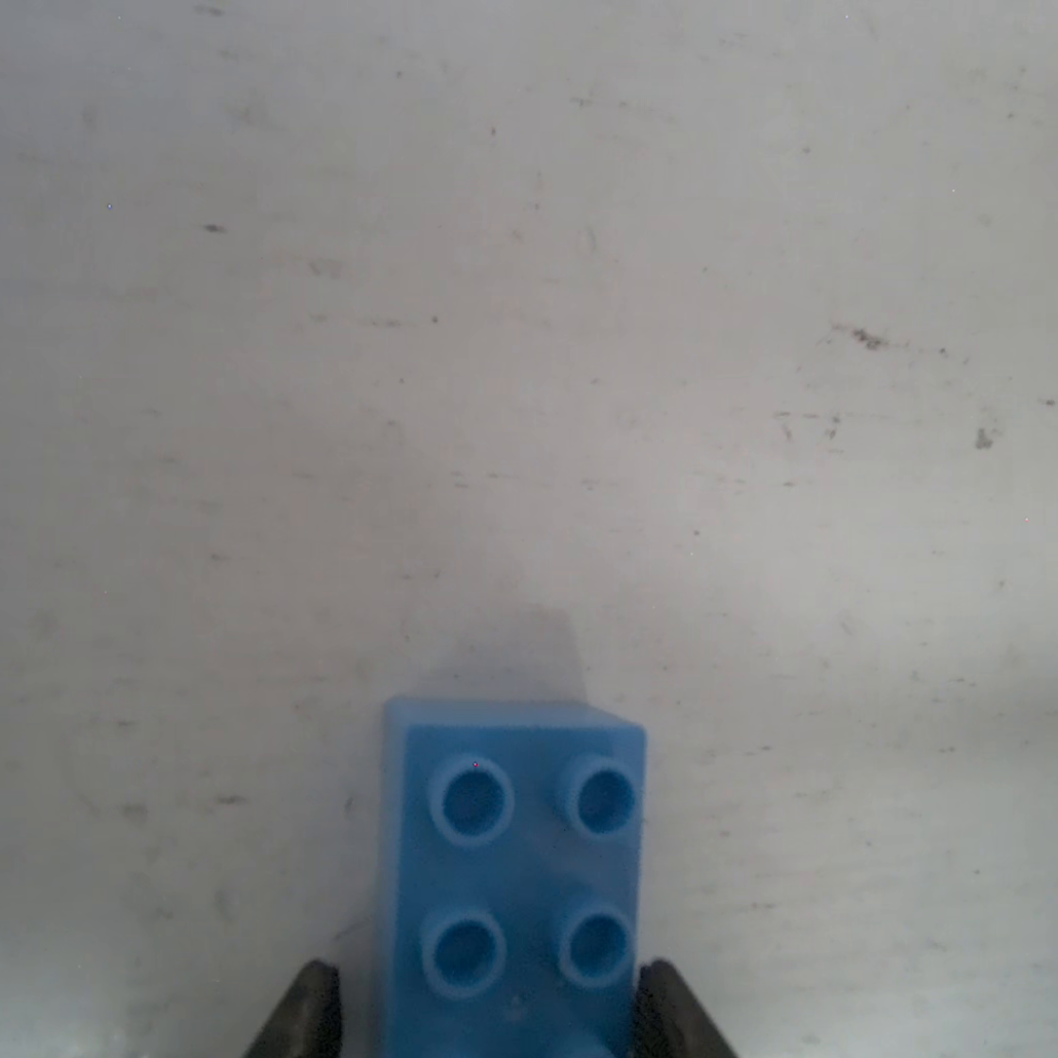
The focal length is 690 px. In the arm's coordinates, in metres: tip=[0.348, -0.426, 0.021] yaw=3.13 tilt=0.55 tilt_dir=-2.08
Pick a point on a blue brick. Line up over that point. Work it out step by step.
Blue brick: at (511, 781)
Where the gripper would land: (483, 993)
Offset right in the picture ≈ 0.000 m
Offset up in the picture ≈ 0.030 m
Picture right, in the arm's axes = (cos(yaw), sin(yaw)) = (cos(3.13), sin(3.13)) = (-1.000, 0.012)
Picture up, in the arm's axes = (-sin(yaw), cos(yaw)) = (-0.012, -1.000)
Move = offset right · picture right + offset up · picture up = 0.000 · (-1.000, 0.012) + 0.030 · (-0.012, -1.000) = (0.000, -0.030) m
Target = tip + move = (0.348, -0.426) + (0.000, -0.030) = (0.348, -0.456) m
Distance to move = √(0.000² + (-0.030)²) = 0.030 m
Lined up before moving (within 0.02 m)? 0.030 ≥ 0.02, so no
